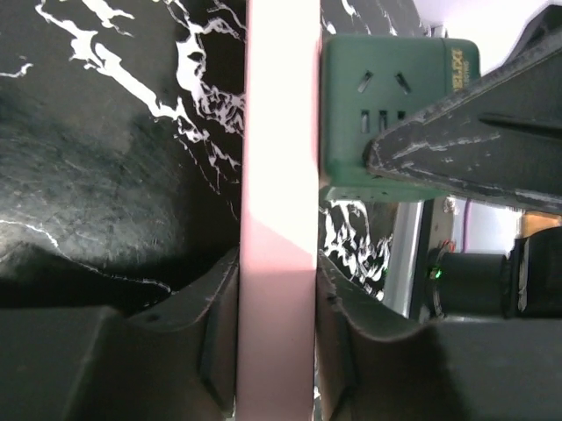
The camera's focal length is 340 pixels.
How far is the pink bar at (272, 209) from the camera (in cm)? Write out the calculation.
Physical size ≈ 2.6 cm
Edges: (242, 209), (317, 211)
Size in pixels = √((317 − 242)² + (211 − 209)²) = 75 px
Distance = focal length × physical size / size in pixels = 340 × 2.6 / 75 = 11.8 cm
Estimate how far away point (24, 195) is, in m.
0.096
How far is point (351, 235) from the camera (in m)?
0.233
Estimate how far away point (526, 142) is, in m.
0.102
